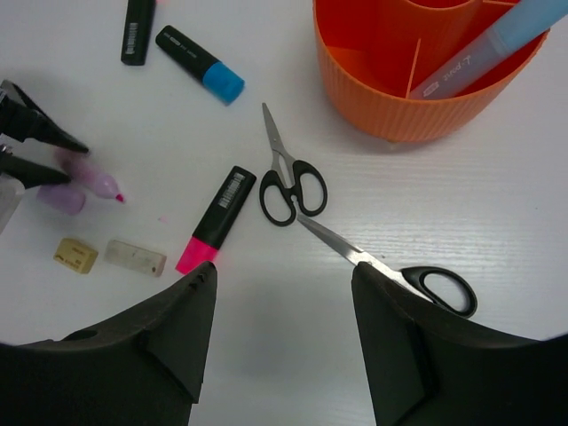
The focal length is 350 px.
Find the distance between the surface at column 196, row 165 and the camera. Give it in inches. 12.8 inches.
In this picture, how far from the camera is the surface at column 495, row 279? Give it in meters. 0.276 meters.
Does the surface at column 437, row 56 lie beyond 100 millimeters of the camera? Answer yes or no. Yes.
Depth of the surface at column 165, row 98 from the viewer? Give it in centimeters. 34.0 centimeters.
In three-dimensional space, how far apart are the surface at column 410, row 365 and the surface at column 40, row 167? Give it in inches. 13.7 inches.
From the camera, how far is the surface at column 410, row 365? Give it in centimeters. 8.0 centimeters.
